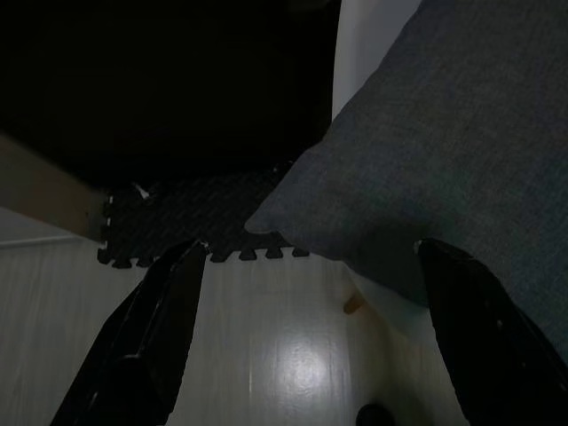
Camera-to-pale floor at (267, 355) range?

roughly 70.5 cm

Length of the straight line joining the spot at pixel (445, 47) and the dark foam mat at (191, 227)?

roughly 66.5 cm

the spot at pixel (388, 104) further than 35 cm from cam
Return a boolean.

false

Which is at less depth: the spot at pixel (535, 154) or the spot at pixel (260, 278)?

the spot at pixel (535, 154)

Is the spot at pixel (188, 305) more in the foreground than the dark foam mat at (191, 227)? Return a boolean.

true

